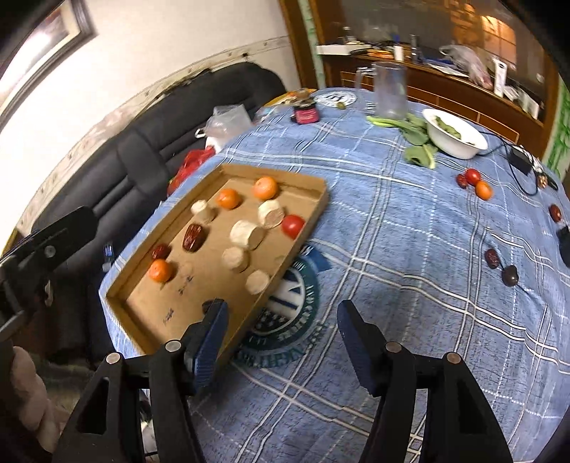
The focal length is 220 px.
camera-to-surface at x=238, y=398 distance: 6.9 inches
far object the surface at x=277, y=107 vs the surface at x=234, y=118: the surface at x=277, y=107
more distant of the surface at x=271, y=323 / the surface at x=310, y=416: the surface at x=271, y=323
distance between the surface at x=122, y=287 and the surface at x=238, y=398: 9.2 inches
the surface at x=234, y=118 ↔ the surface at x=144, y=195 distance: 23.7 inches
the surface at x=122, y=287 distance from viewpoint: 10.3 inches
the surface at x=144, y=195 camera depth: 37.0 inches
